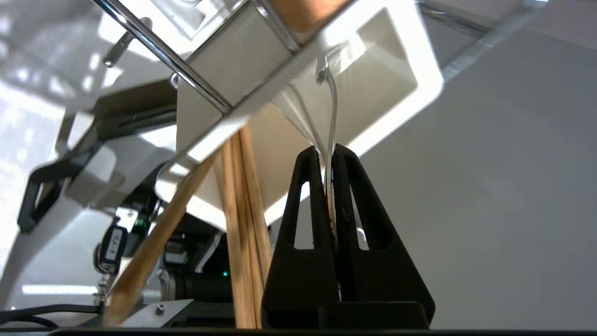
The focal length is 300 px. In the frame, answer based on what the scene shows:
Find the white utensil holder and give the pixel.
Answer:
(410, 60)

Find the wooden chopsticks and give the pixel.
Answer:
(239, 223)

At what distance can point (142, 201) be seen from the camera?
1.761 feet

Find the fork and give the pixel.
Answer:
[332,112]
